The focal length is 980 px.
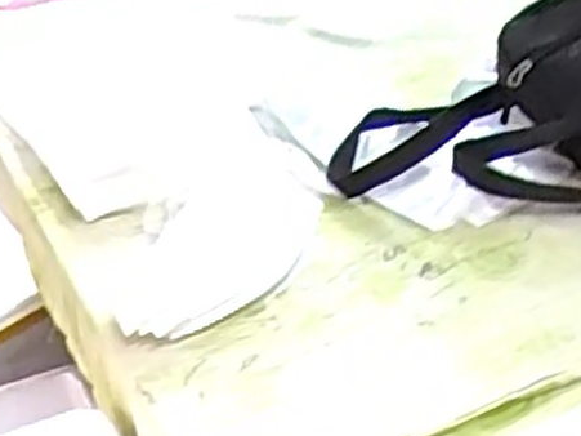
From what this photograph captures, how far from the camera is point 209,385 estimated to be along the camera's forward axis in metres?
0.672

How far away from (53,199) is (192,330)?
0.314 meters

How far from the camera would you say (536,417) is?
575 mm

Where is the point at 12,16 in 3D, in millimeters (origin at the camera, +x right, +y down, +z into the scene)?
(-462, -335, 1666)

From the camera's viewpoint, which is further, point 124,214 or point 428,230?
point 124,214

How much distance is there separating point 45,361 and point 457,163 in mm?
829

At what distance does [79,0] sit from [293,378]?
1298 millimetres

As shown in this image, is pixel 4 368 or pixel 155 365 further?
pixel 4 368

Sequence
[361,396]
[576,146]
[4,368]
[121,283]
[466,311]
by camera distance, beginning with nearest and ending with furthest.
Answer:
1. [361,396]
2. [466,311]
3. [576,146]
4. [121,283]
5. [4,368]

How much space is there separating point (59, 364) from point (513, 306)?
922 mm

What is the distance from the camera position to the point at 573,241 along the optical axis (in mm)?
745

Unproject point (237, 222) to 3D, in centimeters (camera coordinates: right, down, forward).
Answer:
(-4.5, 0.4, 84.1)

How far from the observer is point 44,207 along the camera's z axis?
0.980 meters

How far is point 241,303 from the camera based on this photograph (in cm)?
75.1

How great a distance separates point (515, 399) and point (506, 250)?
0.627ft

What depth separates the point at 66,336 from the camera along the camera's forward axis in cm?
99.4

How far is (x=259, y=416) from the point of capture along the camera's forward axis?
0.640 metres

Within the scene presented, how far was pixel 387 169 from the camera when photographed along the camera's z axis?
2.766ft

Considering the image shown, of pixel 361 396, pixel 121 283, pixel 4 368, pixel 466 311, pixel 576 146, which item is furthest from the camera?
pixel 4 368

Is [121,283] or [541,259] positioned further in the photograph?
[121,283]

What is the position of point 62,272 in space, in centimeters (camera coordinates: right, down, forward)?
(-21.4, 5.2, 93.3)

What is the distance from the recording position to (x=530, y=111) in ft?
2.783

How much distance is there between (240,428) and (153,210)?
1.109ft
